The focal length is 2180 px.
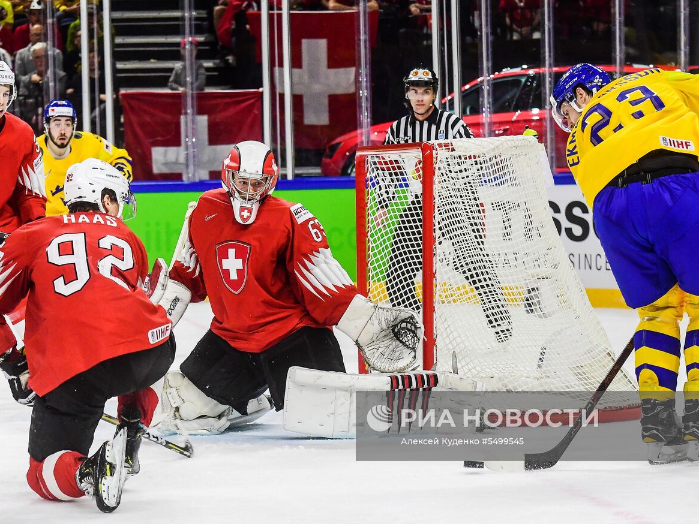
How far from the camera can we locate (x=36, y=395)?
5.37 metres

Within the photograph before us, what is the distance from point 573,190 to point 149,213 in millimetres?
3169

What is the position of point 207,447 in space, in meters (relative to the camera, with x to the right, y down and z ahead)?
(-0.43, 0.57, 6.67)

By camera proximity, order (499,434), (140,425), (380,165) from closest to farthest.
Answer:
1. (140,425)
2. (499,434)
3. (380,165)

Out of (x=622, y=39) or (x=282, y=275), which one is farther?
(x=622, y=39)

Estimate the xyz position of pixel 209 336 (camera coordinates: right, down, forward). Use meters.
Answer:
(-0.45, 0.24, 7.06)

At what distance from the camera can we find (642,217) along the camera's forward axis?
5.95 metres

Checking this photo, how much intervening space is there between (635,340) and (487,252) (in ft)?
6.58

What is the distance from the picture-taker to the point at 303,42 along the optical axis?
15.3 metres

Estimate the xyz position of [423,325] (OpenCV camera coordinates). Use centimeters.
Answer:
(25, 21, 731)

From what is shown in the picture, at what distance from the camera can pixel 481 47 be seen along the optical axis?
14.9 meters

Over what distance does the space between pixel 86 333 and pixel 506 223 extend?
3.23 metres

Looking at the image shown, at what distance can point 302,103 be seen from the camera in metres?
15.5

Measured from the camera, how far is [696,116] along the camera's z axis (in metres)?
6.18

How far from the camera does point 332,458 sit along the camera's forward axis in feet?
20.5

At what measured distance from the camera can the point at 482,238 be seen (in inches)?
323

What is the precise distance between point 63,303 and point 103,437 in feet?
6.19

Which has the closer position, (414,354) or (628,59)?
(414,354)

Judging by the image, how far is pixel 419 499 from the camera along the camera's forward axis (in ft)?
17.5

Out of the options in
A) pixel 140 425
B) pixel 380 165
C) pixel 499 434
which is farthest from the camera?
pixel 380 165

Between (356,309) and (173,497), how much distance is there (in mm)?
1456

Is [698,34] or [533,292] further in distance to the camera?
[698,34]

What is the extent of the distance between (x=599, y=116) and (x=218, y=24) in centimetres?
1148
